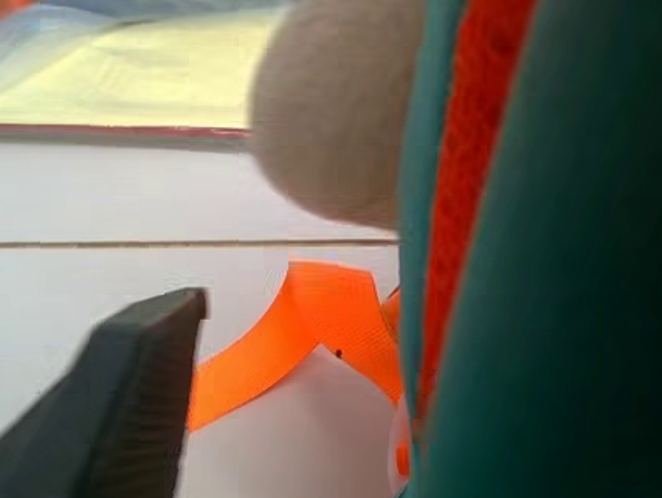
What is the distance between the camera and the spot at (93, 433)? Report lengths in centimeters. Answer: approx. 6.1 centimetres
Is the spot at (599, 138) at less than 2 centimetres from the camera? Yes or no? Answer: no
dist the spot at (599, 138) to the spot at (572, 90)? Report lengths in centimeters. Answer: approx. 0.4 centimetres
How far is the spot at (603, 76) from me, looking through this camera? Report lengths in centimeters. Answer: approx. 4.7 centimetres
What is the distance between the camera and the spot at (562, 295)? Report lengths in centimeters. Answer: approx. 5.1 centimetres
